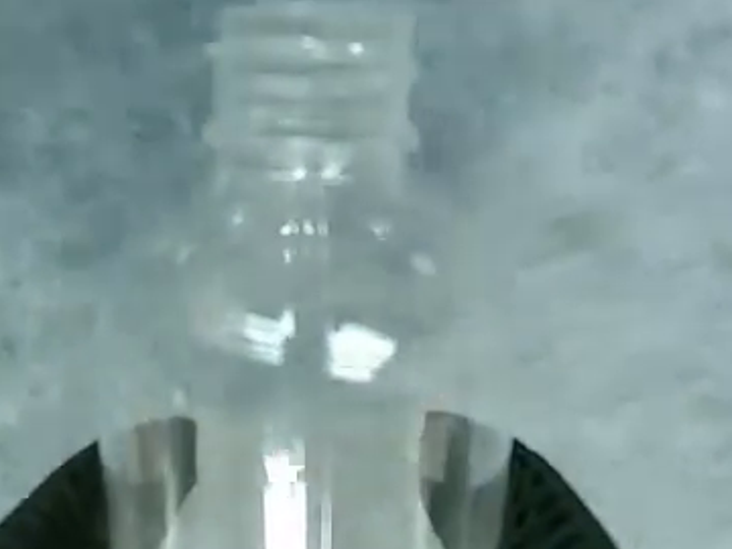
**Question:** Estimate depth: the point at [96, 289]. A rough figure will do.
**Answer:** About 133 mm.

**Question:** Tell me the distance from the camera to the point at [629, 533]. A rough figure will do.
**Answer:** Approximately 145 mm.

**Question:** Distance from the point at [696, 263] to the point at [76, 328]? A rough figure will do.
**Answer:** I get 88 mm.

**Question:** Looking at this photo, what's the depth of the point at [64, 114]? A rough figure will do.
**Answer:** The camera is 119 mm from the point at [64, 114].

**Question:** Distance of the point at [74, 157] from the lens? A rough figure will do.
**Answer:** Roughly 122 mm.

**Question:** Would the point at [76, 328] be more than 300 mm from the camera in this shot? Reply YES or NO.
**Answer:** NO.

